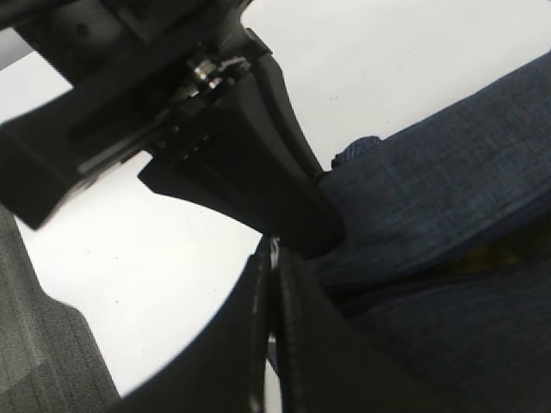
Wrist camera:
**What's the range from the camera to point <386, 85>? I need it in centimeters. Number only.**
47.1

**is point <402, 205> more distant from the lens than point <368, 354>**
Yes

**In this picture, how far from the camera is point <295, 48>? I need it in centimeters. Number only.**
54.4

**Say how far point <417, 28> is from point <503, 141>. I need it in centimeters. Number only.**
40.8

